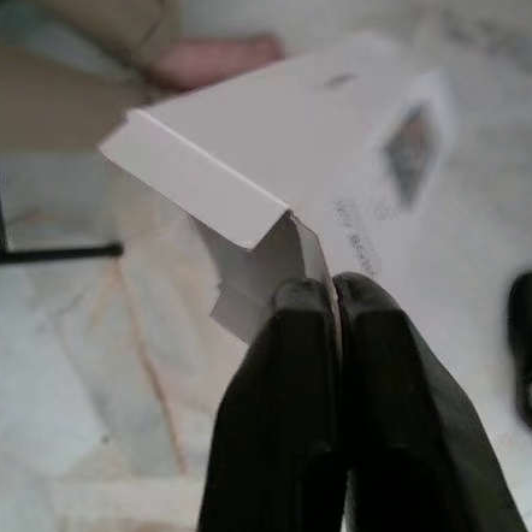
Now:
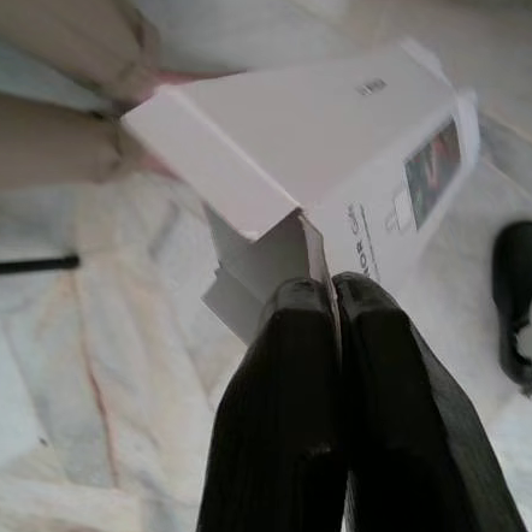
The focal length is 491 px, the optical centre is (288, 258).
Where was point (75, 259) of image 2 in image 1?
[117, 247]
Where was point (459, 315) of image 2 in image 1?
[510, 228]
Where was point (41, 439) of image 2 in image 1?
[104, 437]
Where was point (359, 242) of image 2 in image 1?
moved
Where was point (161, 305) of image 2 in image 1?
[207, 277]
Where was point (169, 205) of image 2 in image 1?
hidden
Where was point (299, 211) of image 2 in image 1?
moved
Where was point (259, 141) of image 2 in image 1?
moved
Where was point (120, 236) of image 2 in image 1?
[159, 217]
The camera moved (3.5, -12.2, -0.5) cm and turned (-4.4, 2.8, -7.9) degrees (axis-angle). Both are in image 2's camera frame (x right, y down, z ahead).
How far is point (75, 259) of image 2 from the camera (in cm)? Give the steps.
Match in image 1: (117, 247)
Lens distortion: small
Corrected for the turn = (117, 247) rotated by (4.4, -2.8, 7.9) degrees = (94, 183)
Shift in y = 183 - 259 = -76 px
Pixels from centre = 183 - 258 = -75 px
Depth = (focal length * move down - pixels from centre * move ahead) / shift = (491 * (-12.2) - (-75) * (-0.5)) / (-76) = (-5990.2 - 37.5) / (-76) = -6027.7 / (-76) = 79.3 cm
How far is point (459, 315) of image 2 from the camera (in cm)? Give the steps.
Match in image 1: (510, 228)
Lens distortion: small
Corrected for the turn = (510, 228) rotated by (4.4, -2.8, 7.9) degrees = (487, 220)
Shift in y = 220 - 315 = -95 px
Pixels from centre = 220 - 258 = -38 px
Depth = (focal length * move down - pixels from centre * move ahead) / shift = (491 * (-12.2) - (-38) * (-0.5)) / (-95) = (-5990.2 - 19) / (-95) = -6009.2 / (-95) = 63.3 cm
